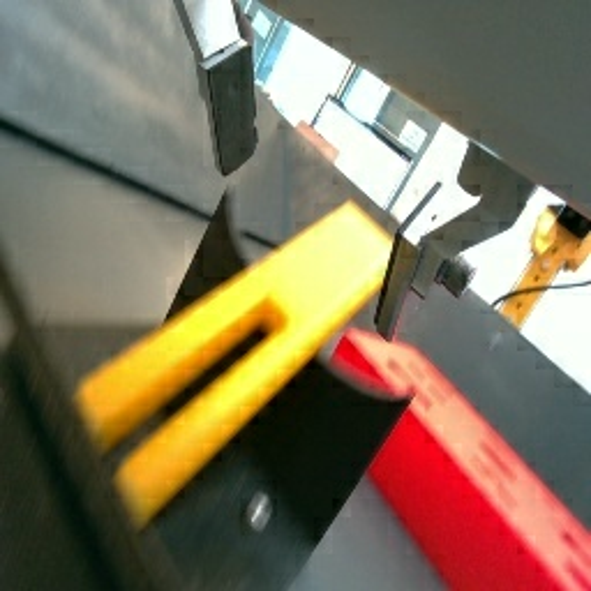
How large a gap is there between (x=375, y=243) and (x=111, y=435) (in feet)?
0.449

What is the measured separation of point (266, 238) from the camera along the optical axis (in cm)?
56.6

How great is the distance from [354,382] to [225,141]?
0.095m

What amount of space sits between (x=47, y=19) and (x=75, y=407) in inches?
11.98

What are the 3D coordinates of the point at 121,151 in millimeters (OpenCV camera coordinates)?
(-156, -101, 333)

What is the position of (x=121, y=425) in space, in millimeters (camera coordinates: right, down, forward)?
(-54, 32, 116)

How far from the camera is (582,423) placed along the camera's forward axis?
0.464 meters

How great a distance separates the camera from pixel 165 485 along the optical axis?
11.0 cm

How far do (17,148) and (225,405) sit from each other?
9.10 inches

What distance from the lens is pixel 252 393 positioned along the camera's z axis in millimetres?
130

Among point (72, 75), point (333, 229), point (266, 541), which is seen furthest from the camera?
point (72, 75)

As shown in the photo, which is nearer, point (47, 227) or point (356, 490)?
point (47, 227)

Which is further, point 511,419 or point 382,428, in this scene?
point 511,419

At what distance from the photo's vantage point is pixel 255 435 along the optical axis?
0.172 meters

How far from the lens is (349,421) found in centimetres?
15.3

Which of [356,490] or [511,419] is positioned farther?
[511,419]

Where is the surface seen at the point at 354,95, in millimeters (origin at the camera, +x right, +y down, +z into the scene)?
(664, -1515, 3627)

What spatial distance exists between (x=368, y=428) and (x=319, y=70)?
3928mm

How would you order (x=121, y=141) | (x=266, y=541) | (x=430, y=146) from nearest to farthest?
(x=266, y=541) → (x=121, y=141) → (x=430, y=146)

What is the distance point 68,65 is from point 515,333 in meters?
0.578

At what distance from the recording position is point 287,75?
12.470ft

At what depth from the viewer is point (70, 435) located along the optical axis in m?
0.082

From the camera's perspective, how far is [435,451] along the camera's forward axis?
232 mm
